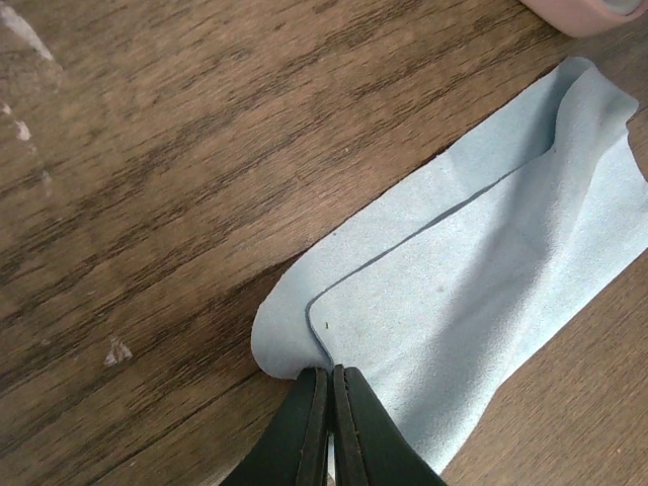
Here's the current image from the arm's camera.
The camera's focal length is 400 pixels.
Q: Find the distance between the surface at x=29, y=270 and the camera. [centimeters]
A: 7.7 cm
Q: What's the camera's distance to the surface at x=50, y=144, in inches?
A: 3.0 in
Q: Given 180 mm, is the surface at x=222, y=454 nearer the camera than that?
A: yes
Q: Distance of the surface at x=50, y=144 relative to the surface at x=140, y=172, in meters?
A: 0.016 m
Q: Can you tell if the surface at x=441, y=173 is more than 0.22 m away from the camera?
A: no
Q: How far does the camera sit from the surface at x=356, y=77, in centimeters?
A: 9.5 cm
